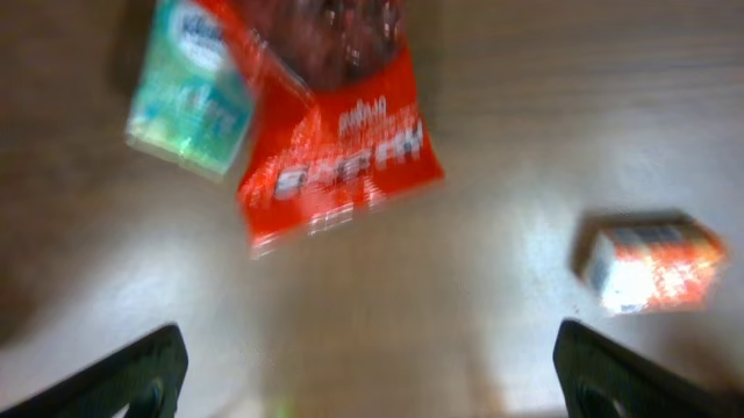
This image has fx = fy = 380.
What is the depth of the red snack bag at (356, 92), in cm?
17.7
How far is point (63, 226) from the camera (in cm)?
24.2
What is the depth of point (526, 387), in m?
0.346
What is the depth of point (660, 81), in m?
0.213
